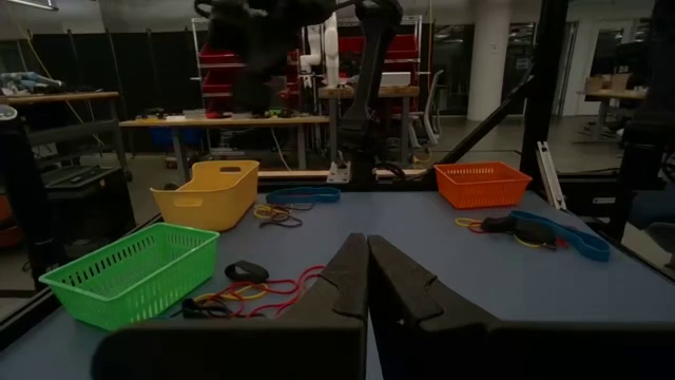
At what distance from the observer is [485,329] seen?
3.7 cm

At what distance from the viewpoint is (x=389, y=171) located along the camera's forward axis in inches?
32.85

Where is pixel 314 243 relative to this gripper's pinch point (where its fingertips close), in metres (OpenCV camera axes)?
(-0.049, 0.059, 0.424)

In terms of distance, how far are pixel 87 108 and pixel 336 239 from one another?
4103 millimetres

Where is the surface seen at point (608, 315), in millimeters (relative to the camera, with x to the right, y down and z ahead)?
(283, 129, 356)

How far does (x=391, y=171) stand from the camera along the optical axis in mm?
816

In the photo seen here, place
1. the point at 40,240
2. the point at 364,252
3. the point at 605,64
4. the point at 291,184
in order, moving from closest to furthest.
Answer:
the point at 364,252, the point at 291,184, the point at 40,240, the point at 605,64

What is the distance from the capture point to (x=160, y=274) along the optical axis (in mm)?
362

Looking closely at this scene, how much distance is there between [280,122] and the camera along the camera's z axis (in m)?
2.77

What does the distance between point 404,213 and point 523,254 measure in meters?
0.21

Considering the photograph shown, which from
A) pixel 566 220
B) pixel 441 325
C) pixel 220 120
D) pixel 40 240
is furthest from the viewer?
pixel 220 120

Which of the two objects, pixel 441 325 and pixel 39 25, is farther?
pixel 39 25

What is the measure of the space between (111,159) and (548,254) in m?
4.25

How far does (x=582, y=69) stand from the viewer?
15.575 ft

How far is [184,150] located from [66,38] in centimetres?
237.4

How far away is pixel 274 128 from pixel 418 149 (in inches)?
53.00

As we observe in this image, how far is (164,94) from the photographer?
4.18 metres

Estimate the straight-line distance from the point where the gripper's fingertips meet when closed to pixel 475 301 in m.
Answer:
0.33

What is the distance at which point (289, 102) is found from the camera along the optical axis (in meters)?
3.12

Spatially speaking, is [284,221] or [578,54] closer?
[284,221]

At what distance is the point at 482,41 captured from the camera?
15.284 ft

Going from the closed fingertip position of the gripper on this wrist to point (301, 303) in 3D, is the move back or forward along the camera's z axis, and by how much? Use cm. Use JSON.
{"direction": "back", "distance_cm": 4.5}

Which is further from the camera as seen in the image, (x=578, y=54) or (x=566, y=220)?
(x=578, y=54)

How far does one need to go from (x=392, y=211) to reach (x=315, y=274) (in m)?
0.25

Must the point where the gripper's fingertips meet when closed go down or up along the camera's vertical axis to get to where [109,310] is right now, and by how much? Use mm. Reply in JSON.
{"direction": "down", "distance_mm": 93}

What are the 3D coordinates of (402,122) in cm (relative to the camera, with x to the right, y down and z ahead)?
(49.0, -54.7, 266.9)

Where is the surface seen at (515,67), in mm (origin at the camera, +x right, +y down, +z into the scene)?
(2481, -1779, 4785)
